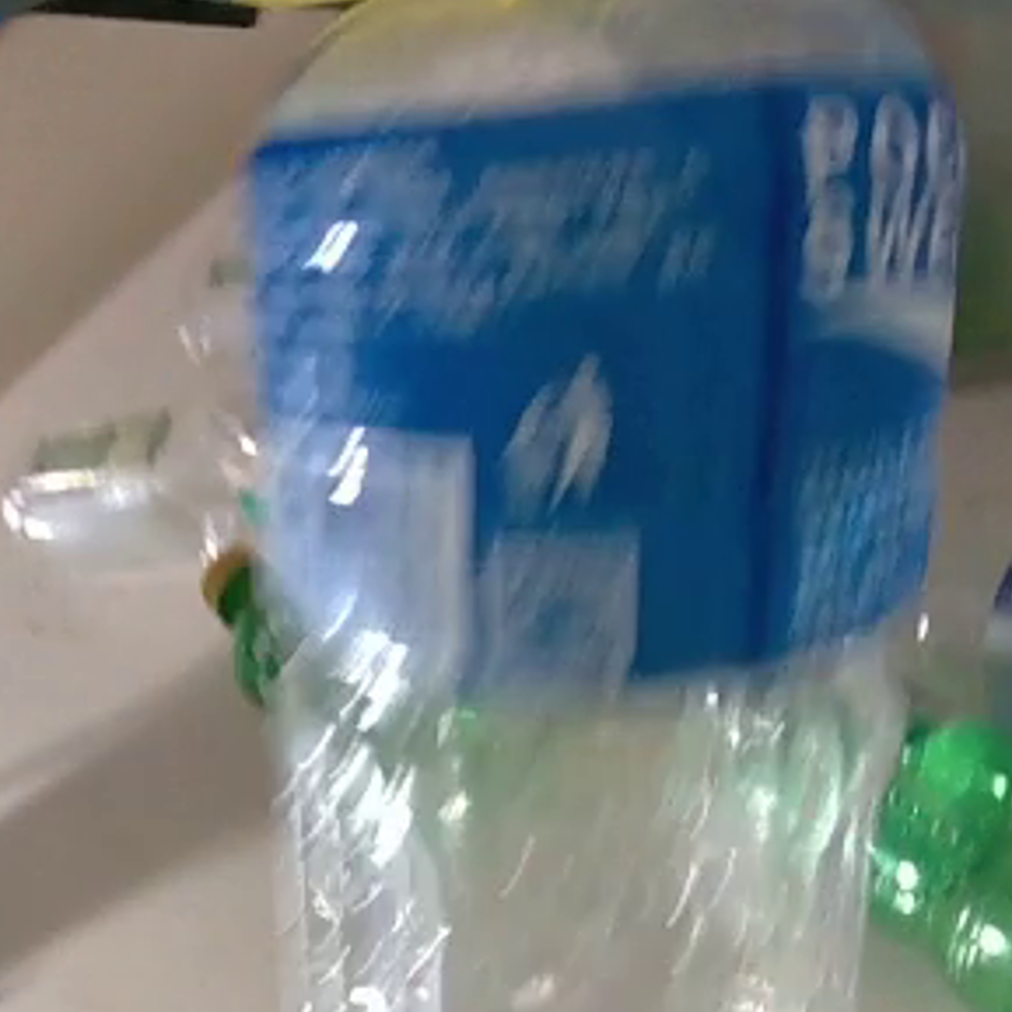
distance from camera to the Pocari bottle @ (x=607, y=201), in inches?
3.8 inches

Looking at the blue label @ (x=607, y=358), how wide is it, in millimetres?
56 millimetres

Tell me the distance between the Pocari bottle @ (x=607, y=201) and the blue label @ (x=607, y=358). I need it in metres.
0.011 metres

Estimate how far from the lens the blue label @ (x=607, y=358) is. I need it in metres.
0.101 metres

